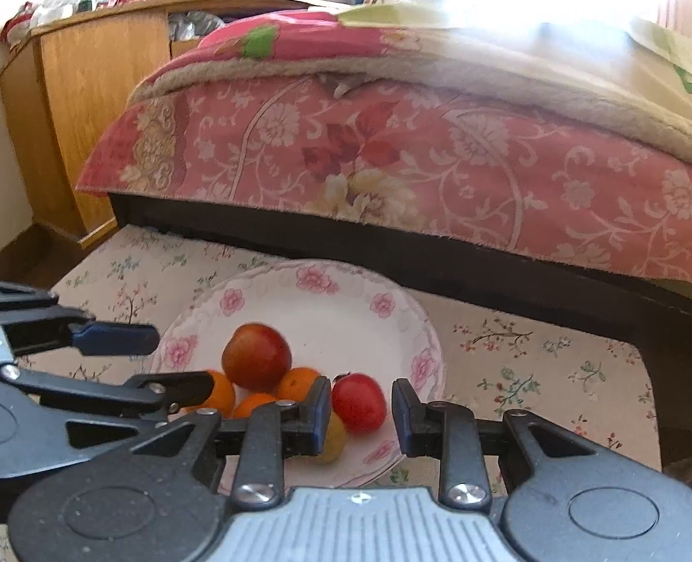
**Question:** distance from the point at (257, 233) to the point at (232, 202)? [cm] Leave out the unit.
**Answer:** 3.9

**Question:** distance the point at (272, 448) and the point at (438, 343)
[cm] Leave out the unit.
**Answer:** 15.0

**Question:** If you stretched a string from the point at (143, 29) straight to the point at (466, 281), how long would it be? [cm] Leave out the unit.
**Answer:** 89.3

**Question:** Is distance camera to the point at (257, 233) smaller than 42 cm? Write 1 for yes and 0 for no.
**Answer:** 1

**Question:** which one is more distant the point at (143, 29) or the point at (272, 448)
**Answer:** point at (143, 29)

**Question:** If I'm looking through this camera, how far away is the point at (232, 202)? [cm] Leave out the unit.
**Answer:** 32.1

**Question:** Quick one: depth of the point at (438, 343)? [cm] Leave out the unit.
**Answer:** 20.4

